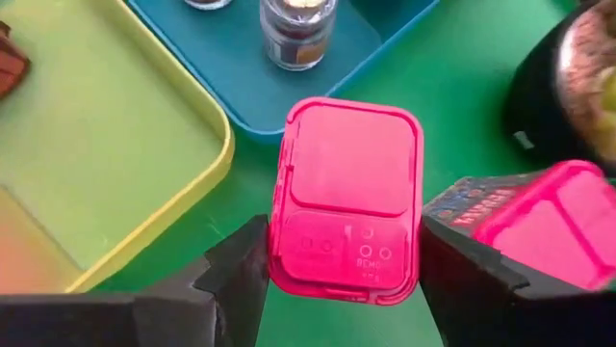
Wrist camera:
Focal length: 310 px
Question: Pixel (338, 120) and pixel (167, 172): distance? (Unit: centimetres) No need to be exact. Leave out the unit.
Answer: 13

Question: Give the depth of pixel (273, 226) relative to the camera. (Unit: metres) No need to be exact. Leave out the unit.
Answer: 0.09

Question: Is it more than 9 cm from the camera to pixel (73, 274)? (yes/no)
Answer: Yes

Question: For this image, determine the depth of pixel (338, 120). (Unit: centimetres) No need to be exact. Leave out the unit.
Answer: 10

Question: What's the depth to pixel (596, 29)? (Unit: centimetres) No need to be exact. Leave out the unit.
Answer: 16

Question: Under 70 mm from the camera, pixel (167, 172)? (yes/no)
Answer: No

